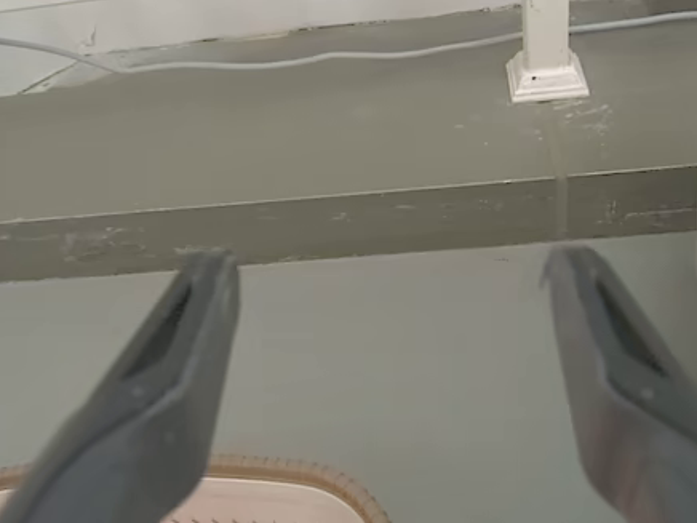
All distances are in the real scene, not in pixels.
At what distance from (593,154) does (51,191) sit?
50.7 centimetres

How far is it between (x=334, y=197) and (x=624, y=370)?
602 mm

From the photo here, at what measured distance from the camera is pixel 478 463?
54.8 cm

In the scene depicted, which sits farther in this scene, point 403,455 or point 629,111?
point 629,111

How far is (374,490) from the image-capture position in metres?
0.55

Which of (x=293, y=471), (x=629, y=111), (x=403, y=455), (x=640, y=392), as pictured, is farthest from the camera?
(x=629, y=111)

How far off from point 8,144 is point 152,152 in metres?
0.18

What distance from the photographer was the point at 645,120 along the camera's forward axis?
68.2 centimetres

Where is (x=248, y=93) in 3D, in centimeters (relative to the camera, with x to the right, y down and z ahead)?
(-10.6, -18.1, 83.4)

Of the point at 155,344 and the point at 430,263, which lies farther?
the point at 430,263

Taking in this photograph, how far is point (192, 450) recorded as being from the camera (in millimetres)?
91

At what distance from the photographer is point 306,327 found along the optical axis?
0.67 m

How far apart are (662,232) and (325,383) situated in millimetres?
321

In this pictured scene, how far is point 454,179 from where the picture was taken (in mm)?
665

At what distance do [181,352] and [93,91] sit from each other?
87.7 cm

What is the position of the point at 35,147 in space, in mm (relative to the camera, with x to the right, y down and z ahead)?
(-329, -120, 824)

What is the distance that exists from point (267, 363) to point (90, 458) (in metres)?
0.57

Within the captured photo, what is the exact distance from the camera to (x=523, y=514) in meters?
0.52

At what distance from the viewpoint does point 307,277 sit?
2.339 feet

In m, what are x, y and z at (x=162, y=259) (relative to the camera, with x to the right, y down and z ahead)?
(-0.174, -0.002, 0.740)

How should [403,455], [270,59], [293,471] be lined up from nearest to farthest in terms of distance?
1. [293,471]
2. [403,455]
3. [270,59]

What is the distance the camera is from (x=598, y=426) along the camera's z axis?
0.282ft

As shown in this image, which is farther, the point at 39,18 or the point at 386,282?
the point at 39,18
